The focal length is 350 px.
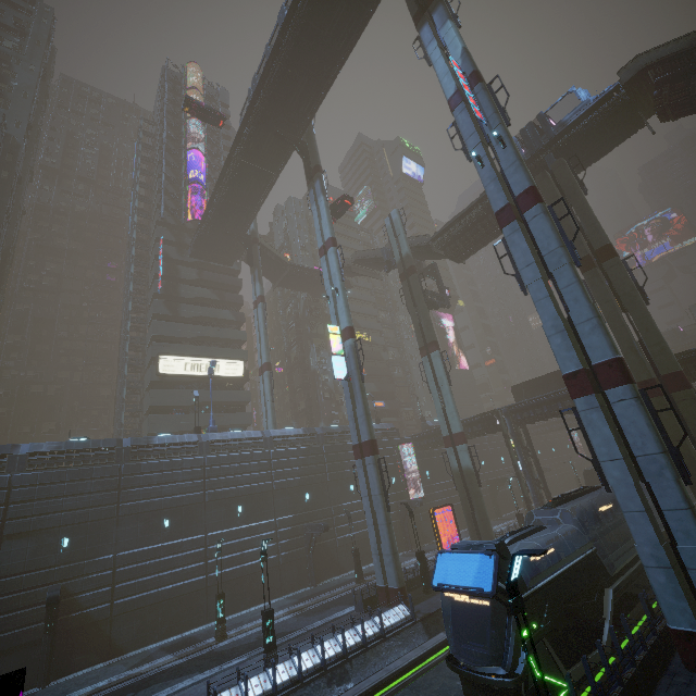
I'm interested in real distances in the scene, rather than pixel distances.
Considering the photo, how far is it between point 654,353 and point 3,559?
41101mm

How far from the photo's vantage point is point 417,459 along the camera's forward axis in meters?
44.3

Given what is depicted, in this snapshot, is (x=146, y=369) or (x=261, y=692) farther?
(x=146, y=369)

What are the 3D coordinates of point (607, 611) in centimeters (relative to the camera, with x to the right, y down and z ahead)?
(997, 1014, 1338)

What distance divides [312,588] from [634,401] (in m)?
28.5

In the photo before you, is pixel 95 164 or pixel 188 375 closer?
pixel 188 375

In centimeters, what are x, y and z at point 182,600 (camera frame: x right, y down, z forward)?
(-1204, 1836, 2527)

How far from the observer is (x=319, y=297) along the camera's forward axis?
60000 millimetres

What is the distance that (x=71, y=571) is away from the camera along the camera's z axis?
22.5 meters

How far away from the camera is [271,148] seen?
36.4 meters

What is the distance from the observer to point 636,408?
1289 centimetres

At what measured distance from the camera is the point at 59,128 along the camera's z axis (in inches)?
2904

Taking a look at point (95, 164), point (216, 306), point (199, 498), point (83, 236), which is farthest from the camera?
point (95, 164)

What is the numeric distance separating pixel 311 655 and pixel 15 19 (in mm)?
87358

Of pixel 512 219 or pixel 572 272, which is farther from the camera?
pixel 512 219

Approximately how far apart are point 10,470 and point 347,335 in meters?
24.5

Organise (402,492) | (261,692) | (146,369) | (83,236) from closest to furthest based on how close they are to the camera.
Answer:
(261,692), (402,492), (146,369), (83,236)

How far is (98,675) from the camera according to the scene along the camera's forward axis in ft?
65.2

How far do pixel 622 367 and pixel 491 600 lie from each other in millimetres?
9763

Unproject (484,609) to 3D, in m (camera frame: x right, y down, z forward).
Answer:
(4.88, 9.35, 12.45)

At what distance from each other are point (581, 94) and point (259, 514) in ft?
141

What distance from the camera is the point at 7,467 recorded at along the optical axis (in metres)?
23.0

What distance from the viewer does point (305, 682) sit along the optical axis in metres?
15.0
